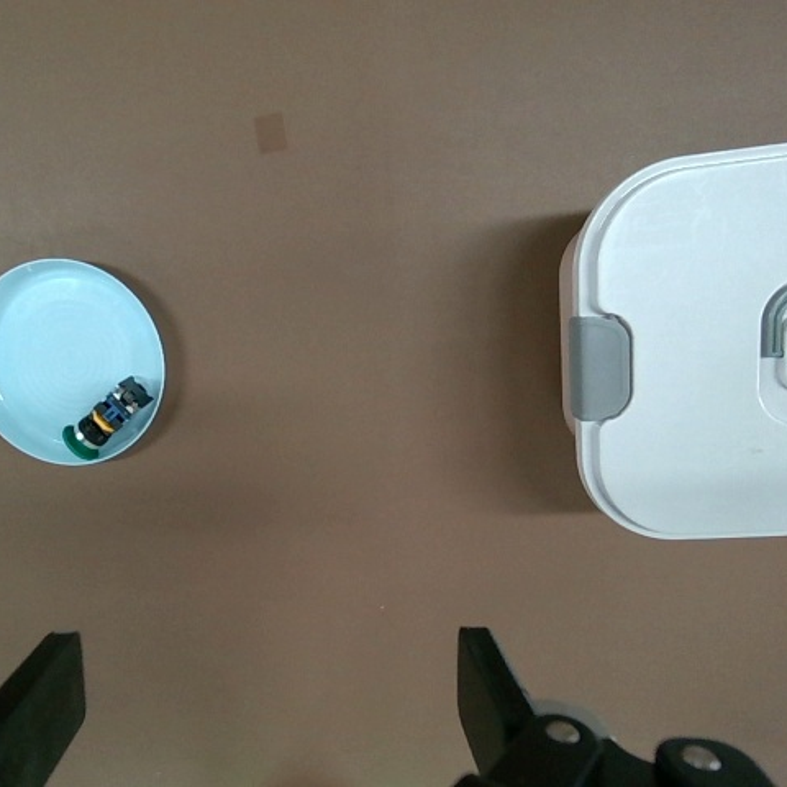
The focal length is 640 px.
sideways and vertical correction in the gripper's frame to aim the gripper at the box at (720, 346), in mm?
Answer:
Right: 253 millimeters, up: 75 millimeters.
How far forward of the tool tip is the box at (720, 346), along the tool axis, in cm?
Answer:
22.2 centimeters.
